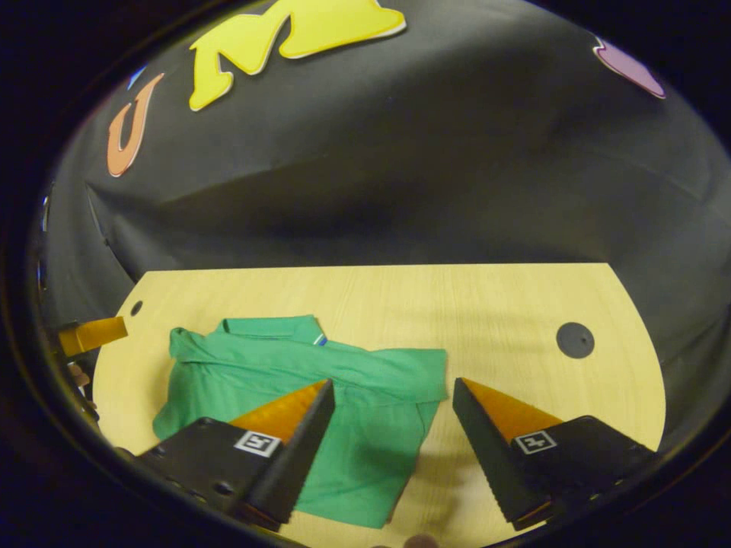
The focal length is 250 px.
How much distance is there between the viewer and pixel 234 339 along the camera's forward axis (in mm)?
276

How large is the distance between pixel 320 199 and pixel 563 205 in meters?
0.325

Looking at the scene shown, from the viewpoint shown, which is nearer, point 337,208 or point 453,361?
point 453,361

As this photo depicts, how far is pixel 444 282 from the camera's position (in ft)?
0.999

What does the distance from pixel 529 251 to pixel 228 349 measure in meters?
0.443

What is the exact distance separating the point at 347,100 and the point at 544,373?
385 millimetres

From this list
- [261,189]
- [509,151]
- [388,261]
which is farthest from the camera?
[388,261]

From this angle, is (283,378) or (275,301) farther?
(275,301)

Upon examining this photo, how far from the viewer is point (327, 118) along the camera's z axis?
21.9 centimetres

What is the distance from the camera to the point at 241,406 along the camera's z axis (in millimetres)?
202

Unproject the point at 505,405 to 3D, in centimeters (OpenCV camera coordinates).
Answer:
(7.2, 7.9, 9.6)

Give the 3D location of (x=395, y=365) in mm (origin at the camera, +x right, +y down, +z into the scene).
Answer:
(28, 103, 226)

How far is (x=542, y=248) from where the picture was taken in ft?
0.947

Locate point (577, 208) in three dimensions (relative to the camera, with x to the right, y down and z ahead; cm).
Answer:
(27.4, -10.4, 21.9)

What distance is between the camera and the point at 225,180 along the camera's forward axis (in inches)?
12.13

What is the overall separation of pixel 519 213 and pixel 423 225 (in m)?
0.131

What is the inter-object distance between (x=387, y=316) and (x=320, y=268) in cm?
14.7

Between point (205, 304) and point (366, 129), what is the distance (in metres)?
0.379

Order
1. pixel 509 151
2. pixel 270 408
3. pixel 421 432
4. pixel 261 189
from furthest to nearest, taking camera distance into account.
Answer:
pixel 261 189, pixel 509 151, pixel 421 432, pixel 270 408

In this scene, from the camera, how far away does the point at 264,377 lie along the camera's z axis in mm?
229

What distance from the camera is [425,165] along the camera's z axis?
9.76 inches

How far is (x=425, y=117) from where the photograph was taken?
0.655 ft

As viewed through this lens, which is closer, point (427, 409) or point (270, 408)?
point (270, 408)
